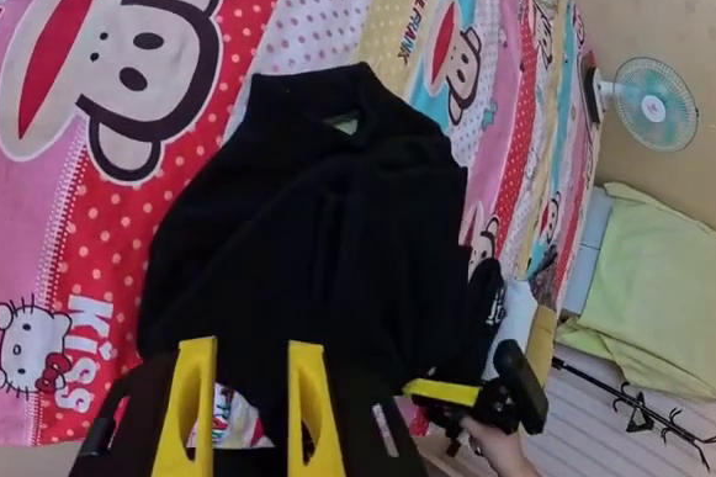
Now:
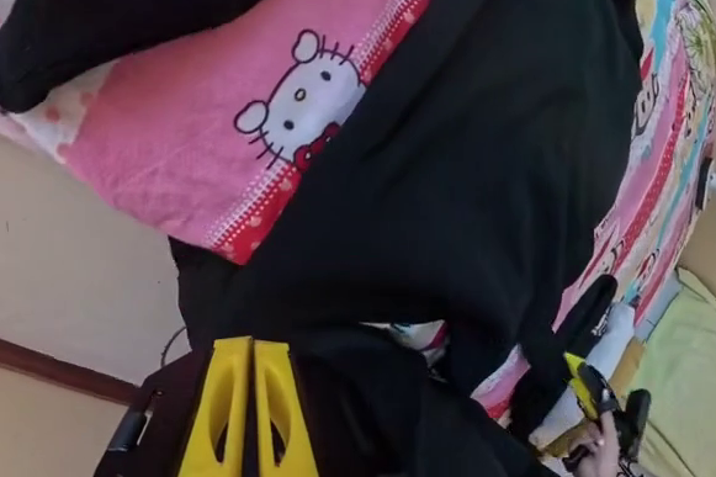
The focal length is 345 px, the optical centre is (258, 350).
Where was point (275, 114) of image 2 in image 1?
[9, 371]
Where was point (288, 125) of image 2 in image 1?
[22, 372]
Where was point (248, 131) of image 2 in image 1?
[1, 388]
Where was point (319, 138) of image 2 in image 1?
[47, 369]
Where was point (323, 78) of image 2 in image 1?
[25, 330]
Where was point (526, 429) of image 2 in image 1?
[452, 438]
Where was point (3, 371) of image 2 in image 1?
out of view
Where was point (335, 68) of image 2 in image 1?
[30, 317]
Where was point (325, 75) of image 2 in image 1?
[26, 327]
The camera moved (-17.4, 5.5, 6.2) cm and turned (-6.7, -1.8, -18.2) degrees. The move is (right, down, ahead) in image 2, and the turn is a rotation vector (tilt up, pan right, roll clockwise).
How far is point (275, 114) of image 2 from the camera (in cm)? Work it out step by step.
Match in image 1: (9, 371)
Lens distortion: too large to triangulate
Estimated depth ≈ 15.2 cm
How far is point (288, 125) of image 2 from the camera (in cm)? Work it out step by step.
Match in image 1: (22, 372)
Lens distortion: too large to triangulate
Estimated depth ≈ 15.8 cm
